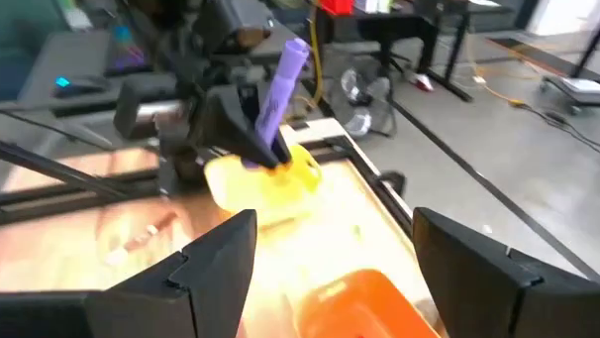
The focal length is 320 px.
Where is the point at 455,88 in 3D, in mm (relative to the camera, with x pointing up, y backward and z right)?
(764, -3004, 1487)

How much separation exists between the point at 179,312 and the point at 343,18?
239.1cm

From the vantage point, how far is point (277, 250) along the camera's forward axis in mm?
563

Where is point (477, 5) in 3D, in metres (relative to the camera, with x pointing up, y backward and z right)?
(1.277, -2.441, 1.389)

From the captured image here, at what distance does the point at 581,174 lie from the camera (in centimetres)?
211.3

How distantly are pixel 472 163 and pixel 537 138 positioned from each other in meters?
0.757

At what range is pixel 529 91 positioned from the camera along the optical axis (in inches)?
121.73

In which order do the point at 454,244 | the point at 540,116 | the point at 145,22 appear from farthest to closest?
the point at 540,116 > the point at 145,22 > the point at 454,244

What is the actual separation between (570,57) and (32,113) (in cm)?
489.5

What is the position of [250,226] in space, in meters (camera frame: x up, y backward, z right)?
(-0.017, -0.094, -0.014)

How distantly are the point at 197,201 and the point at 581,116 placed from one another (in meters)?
3.436

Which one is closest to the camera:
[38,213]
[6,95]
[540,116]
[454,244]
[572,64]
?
[454,244]

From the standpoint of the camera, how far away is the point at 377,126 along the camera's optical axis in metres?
2.320

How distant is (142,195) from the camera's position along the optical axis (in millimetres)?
650

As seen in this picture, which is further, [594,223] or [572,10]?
[572,10]

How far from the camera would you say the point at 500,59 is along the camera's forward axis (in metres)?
3.733

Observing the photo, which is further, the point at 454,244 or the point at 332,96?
the point at 332,96

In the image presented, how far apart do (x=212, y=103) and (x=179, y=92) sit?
28 mm

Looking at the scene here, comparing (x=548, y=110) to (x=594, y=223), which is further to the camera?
(x=548, y=110)

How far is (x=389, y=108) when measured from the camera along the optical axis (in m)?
2.313

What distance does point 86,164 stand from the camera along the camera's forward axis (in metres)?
0.730

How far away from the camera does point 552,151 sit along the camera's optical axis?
232.3cm

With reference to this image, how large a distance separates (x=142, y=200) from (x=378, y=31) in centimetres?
264.8
